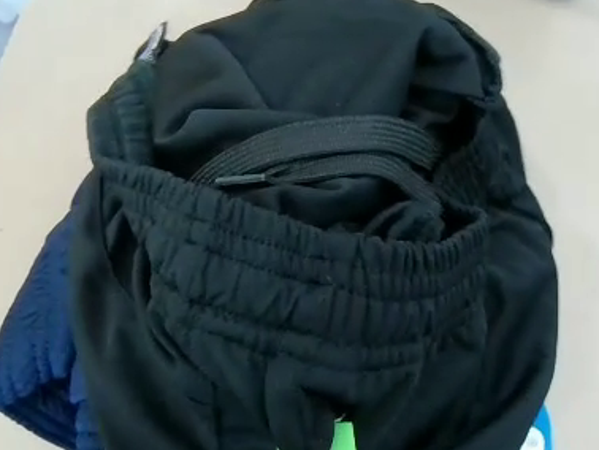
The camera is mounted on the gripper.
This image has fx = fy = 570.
<question>checking depth order, the spot at 113,35 or the elastic waistband located at 301,276 nearer the camera?</question>
<answer>The elastic waistband located at 301,276.</answer>
<question>What is the Euclidean distance between the elastic waistband located at 301,276 and the spot at 113,35?</question>
<answer>~31.9 centimetres.</answer>
<question>how far apart the spot at 585,238 and the spot at 240,227</question>
<answer>~31.4 centimetres.</answer>
<question>The spot at 316,411 is how far from the spot at 585,154?</question>
<answer>~33.6 centimetres.</answer>
<question>Depth to the spot at 585,238, please.</question>
<answer>~35.9 centimetres.</answer>
